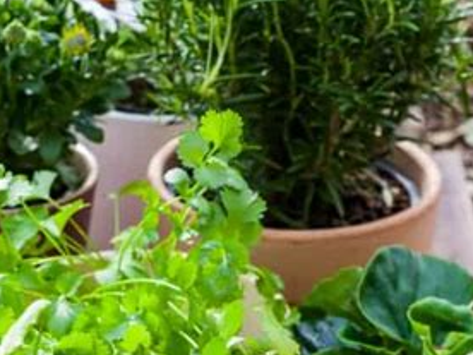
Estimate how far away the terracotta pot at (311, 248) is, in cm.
239.4
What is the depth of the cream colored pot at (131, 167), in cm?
265.4
